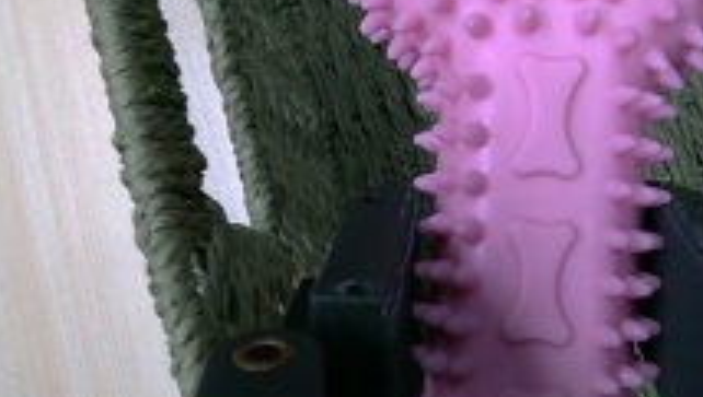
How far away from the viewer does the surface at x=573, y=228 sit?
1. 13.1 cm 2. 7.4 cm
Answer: 2
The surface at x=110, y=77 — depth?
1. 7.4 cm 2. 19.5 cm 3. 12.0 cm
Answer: 3
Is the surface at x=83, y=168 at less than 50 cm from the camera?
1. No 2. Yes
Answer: 2
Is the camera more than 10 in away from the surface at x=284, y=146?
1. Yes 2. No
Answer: 2
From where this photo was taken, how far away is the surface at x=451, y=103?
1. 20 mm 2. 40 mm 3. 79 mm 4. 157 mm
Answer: 3
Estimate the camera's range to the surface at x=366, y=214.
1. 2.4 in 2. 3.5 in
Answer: 2
